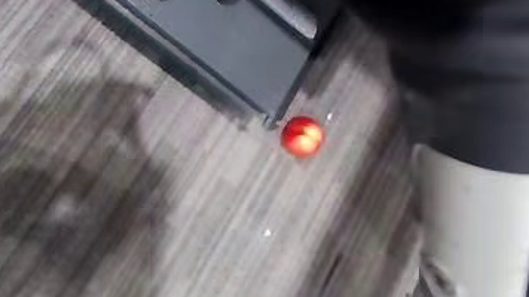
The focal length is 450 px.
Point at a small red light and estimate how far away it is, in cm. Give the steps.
Position in the image: (302, 135)
Opposite edges: (287, 151), (316, 122)
Apparent size = √((316 - 287)² + (151 - 122)²) = 41 px
True size ≈ 6.2 cm
Distance from the camera = focal length · true size / apparent size = 450 · 6.2 / 41 = 68.0 cm
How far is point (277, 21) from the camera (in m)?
0.60
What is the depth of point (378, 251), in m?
0.79
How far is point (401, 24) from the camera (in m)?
0.07
